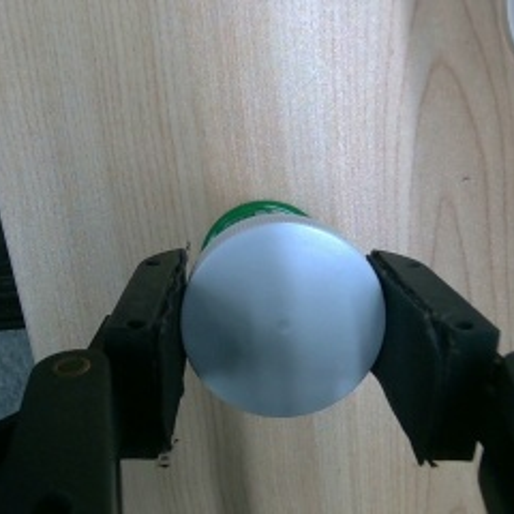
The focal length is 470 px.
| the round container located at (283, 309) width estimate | 3.9 centimetres |
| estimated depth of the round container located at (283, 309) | 8.6 centimetres |
